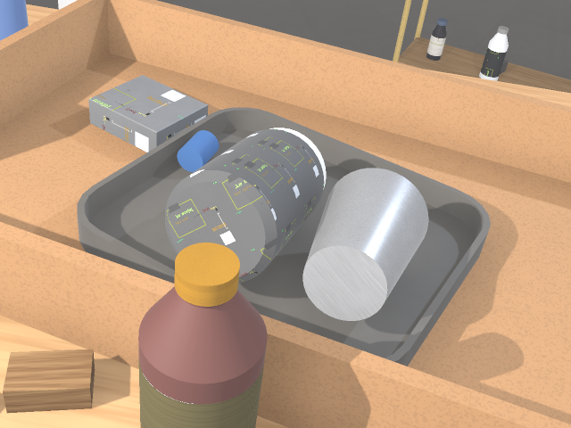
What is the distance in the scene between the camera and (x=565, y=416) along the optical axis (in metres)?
0.47

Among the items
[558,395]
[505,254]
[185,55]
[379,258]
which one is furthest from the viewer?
[185,55]

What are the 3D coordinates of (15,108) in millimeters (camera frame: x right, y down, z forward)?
(-262, -103, 686)

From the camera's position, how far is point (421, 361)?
494 millimetres

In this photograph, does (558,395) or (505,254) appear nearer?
(558,395)

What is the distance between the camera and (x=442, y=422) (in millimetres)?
390

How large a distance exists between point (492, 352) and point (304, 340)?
17.7cm

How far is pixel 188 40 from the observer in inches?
30.37

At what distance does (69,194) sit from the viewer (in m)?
0.60

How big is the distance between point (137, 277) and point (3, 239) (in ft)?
0.30

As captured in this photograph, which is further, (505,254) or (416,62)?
(416,62)

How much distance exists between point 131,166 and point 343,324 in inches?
8.92

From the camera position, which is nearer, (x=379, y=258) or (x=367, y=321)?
(x=379, y=258)

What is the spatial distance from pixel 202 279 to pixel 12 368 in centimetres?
18.3

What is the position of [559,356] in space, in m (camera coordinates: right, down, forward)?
(0.199, 0.103, 0.512)

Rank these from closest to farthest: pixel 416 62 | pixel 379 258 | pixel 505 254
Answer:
pixel 379 258 < pixel 505 254 < pixel 416 62

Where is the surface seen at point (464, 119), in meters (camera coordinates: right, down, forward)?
(0.179, -0.095, 0.706)

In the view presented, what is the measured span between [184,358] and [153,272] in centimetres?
18.6

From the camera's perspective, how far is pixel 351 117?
75.1cm

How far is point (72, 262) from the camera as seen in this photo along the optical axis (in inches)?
16.93

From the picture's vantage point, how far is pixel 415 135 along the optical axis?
0.74m

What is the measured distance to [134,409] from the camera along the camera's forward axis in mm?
440

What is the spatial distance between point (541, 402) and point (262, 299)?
0.20 metres
